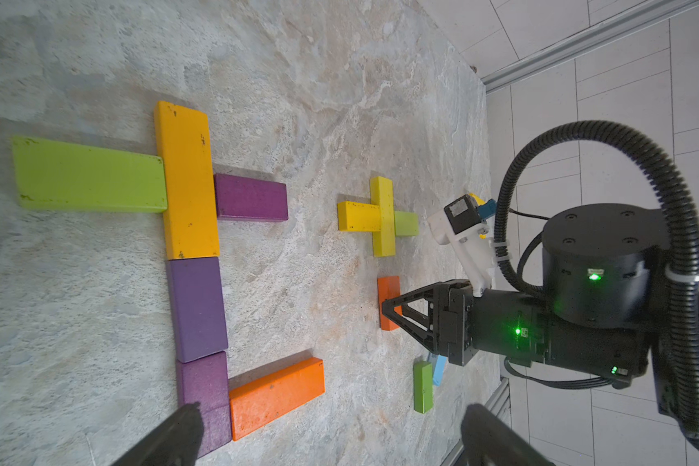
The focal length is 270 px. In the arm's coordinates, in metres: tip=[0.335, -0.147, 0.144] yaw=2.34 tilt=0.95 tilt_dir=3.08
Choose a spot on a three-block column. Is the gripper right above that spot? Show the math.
Three-block column: pixel (196, 305)
Going straight down, the gripper lands at: (204, 357)
Offset right in the image: about -0.007 m
Offset up in the image: about 0.032 m
Image right, in the arm's axes = (cos(yaw), sin(yaw)) = (cos(2.34), sin(2.34)) = (-0.696, 0.718)
Image up, in the arm's axes = (-sin(yaw), cos(yaw)) = (-0.718, -0.696)
Move = offset right * image right + offset up * image up = -0.007 * (-0.696, 0.718) + 0.032 * (-0.718, -0.696) = (-0.018, -0.027) m
Target = tip + move = (0.335, -0.147) + (-0.018, -0.027) = (0.317, -0.174) m
Length of the move = sqrt((-0.018)^2 + (-0.027)^2) = 0.032 m
Lined up (within 0.02 m)? 0.032 >= 0.02, so no
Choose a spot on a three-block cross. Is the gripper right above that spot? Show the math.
Three-block cross: pixel (382, 216)
Going straight down, the gripper lands at: (204, 357)
Offset right in the image: about 0.195 m
Offset up in the image: about 0.118 m
Image right, in the arm's axes = (cos(yaw), sin(yaw)) = (cos(2.34), sin(2.34)) = (-0.696, 0.718)
Image up, in the arm's axes = (-sin(yaw), cos(yaw)) = (-0.718, -0.696)
Move = offset right * image right + offset up * image up = 0.195 * (-0.696, 0.718) + 0.118 * (-0.718, -0.696) = (-0.220, 0.058) m
Target = tip + move = (0.335, -0.147) + (-0.220, 0.058) = (0.115, -0.089) m
Length of the move = sqrt((-0.220)^2 + 0.058^2) = 0.228 m
Lined up (within 0.02 m)? 0.228 >= 0.02, so no
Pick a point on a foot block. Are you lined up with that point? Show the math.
Foot block: pixel (276, 397)
Going straight down, the gripper lands at: (204, 357)
Offset right in the image: about 0.056 m
Offset up in the image: about -0.037 m
Image right, in the arm's axes = (cos(yaw), sin(yaw)) = (cos(2.34), sin(2.34)) = (-0.696, 0.718)
Image up, in the arm's axes = (-sin(yaw), cos(yaw)) = (-0.718, -0.696)
Move = offset right * image right + offset up * image up = 0.056 * (-0.696, 0.718) + (-0.037) * (-0.718, -0.696) = (-0.012, 0.066) m
Target = tip + move = (0.335, -0.147) + (-0.012, 0.066) = (0.323, -0.081) m
Length of the move = sqrt((-0.012)^2 + 0.066^2) = 0.067 m
Lined up (within 0.02 m)? 0.067 >= 0.02, so no
